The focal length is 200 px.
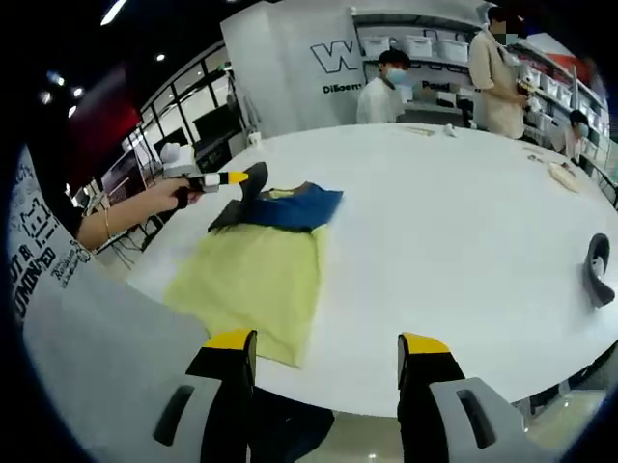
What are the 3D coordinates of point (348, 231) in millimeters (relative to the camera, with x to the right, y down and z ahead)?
(58, -17, 398)

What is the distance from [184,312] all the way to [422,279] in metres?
0.46

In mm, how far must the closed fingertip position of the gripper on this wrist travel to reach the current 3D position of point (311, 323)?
164

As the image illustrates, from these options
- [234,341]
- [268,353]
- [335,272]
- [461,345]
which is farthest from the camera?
[335,272]

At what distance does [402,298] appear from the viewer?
0.883ft

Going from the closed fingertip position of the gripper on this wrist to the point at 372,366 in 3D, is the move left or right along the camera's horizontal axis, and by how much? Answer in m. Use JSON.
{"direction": "right", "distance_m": 0.055}

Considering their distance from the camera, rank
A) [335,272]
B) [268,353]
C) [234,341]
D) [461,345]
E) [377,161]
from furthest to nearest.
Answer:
1. [377,161]
2. [335,272]
3. [268,353]
4. [461,345]
5. [234,341]

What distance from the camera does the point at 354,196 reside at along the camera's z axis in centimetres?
48.7

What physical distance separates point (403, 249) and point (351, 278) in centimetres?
10.4

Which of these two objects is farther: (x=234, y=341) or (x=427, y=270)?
(x=427, y=270)

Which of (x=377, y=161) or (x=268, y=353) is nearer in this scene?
(x=268, y=353)

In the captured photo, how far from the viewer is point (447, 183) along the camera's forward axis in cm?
43.5

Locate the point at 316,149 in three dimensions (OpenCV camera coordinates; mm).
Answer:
(-11, -406, 844)

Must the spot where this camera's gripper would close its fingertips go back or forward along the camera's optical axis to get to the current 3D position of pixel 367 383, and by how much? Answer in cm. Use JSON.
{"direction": "forward", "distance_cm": 6.9}

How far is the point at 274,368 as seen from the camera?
236 mm

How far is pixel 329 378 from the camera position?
0.21 metres

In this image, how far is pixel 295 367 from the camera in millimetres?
232

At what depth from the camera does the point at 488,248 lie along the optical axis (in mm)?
273

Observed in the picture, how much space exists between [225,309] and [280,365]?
0.16 meters

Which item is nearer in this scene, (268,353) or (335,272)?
(268,353)

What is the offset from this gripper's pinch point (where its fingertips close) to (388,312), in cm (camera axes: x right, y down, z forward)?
(8.6, 4.4, 13.3)

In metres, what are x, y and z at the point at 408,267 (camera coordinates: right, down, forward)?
(0.144, 0.043, 0.303)

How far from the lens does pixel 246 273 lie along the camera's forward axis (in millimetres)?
385

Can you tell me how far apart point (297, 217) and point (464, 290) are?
1.189 ft

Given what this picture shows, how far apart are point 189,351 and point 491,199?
715mm

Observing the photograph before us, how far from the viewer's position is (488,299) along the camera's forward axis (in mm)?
216

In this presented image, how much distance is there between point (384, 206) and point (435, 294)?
0.23m
